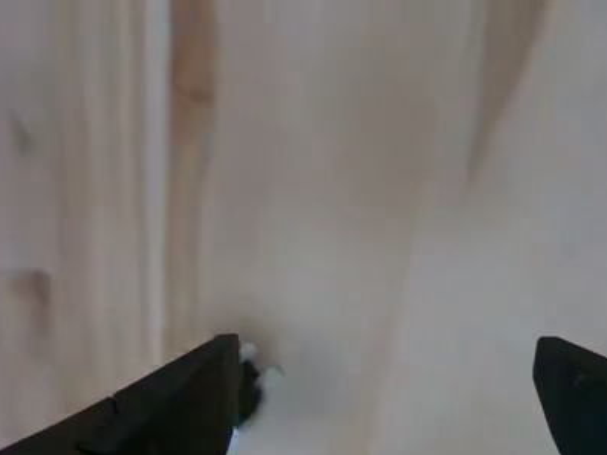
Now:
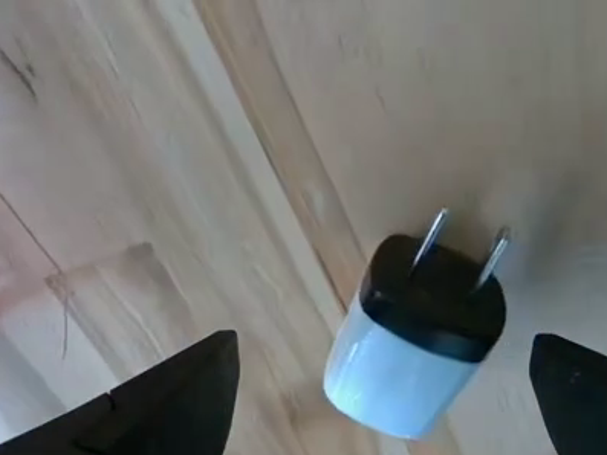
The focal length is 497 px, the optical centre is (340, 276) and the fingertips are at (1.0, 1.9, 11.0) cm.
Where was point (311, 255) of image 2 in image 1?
[161, 328]
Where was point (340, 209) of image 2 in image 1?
[195, 307]
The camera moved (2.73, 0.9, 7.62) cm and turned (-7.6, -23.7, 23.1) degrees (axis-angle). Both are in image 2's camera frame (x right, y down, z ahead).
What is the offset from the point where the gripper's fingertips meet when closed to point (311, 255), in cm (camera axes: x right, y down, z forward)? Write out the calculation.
Match in image 1: (161, 328)
Lens distortion: small
With the camera's turn undone = (161, 328) rotated by (7.6, 23.7, -23.1) degrees = (389, 284)
Parallax in x = 389 - 311 = 78 px
Pixels from centre = 389 - 340 = 49 px
Depth = (focal length * move right - pixels from centre * move ahead) / parallax = (497 * 2.73 - 49 * 7.62) / 78 = (1356.81 - 373.38) / 78 = 983.43 / 78 = 12.6 cm
Right of the camera = (x - centre x) * depth / focal length = (311 - 340) * 12.6 / 497 = -0.7 cm
Down from the camera = (y - centre y) * depth / focal length = (255 - 276) * 12.6 / 497 = -0.5 cm
Offset = (right, down, depth) - fingertips = (-0.7, -0.5, 12.6) - (1.0, 1.9, 11.0) = (-1.7, -2.4, 1.6) cm
Between the fingers? no
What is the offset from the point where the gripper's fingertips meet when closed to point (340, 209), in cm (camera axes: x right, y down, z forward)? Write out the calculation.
Match in image 1: (195, 307)
Lens distortion: small
With the camera's turn undone = (195, 307) rotated by (7.6, 23.7, -23.1) degrees = (410, 254)
Parallax in x = 410 - 340 = 70 px
Pixels from centre = 410 - 340 = 70 px
Depth = (focal length * move right - pixels from centre * move ahead) / parallax = (497 * 2.73 - 70 * 7.62) / 70 = (1356.81 - 533.4) / 70 = 823.41 / 70 = 11.8 cm
Right of the camera = (x - centre x) * depth / focal length = (340 - 340) * 11.8 / 497 = 0.0 cm
Down from the camera = (y - centre y) * depth / focal length = (209 - 276) * 11.8 / 497 = -1.6 cm
Offset = (right, down, depth) - fingertips = (0.0, -1.6, 11.8) - (1.0, 1.9, 11.0) = (-1.0, -3.5, 0.8) cm
Between the fingers? no
